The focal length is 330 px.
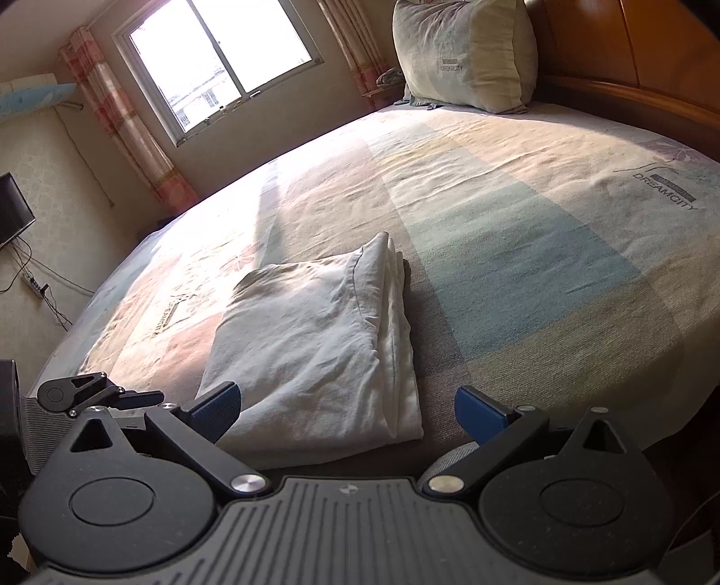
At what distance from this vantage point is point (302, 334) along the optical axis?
304 mm

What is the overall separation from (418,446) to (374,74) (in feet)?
8.266

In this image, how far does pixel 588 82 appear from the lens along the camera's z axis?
41.2 centimetres

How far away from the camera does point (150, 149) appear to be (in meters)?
2.119

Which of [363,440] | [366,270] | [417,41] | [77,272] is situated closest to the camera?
[363,440]

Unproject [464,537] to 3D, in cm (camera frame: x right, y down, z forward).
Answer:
(1.9, 3.7, 4.1)

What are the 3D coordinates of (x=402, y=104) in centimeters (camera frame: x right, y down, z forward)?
(26.6, -94.4, 136.1)

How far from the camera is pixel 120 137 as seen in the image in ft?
6.613

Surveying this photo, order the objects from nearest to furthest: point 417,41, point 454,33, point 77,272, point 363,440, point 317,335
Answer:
point 363,440 < point 317,335 < point 454,33 < point 417,41 < point 77,272

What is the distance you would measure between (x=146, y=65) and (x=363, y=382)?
10.313 ft

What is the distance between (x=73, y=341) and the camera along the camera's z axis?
889 millimetres

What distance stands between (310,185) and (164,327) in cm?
45.0

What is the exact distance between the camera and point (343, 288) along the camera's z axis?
332 mm

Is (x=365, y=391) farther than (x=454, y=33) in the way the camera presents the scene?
No

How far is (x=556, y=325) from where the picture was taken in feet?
0.669

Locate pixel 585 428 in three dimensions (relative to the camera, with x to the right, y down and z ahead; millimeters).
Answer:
(59, 31, 62)

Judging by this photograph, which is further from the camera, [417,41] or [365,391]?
[417,41]

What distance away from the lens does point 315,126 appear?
2.290 metres

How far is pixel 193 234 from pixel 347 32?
195.5 cm

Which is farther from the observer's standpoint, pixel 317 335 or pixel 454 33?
pixel 454 33

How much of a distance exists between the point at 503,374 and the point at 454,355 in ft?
0.137

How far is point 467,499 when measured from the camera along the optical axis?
53mm

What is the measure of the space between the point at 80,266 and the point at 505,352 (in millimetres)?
2568
